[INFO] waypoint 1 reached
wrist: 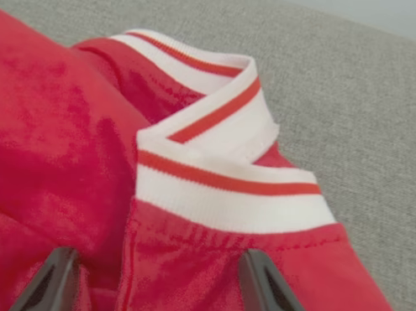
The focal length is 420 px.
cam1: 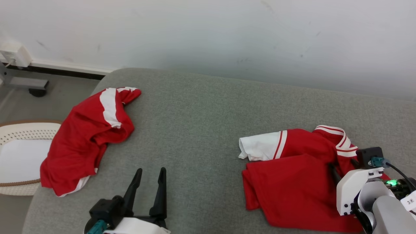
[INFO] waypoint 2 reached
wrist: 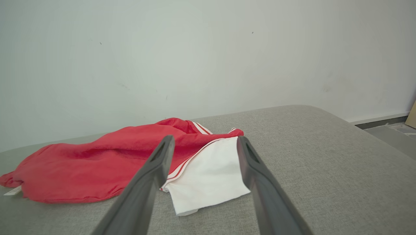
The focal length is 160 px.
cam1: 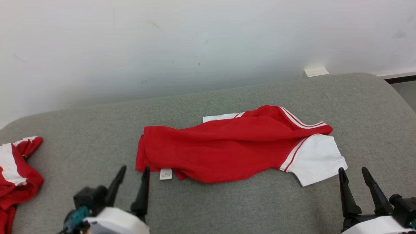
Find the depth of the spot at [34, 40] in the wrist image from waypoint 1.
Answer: about 10.9 centimeters
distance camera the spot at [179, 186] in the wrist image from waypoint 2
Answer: about 21.0 centimeters
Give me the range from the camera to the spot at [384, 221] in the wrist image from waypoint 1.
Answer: about 16.3 centimeters
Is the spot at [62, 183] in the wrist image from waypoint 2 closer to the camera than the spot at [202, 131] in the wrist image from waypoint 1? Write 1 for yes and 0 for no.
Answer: 0
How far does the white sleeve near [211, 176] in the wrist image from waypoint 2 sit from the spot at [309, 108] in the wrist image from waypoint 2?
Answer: about 34.1 centimeters
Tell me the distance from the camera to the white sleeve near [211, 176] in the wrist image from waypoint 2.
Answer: about 22.3 centimeters
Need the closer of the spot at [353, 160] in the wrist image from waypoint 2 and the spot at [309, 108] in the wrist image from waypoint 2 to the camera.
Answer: the spot at [353, 160] in the wrist image from waypoint 2
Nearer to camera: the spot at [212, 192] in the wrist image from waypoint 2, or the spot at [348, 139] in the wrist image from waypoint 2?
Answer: the spot at [212, 192] in the wrist image from waypoint 2
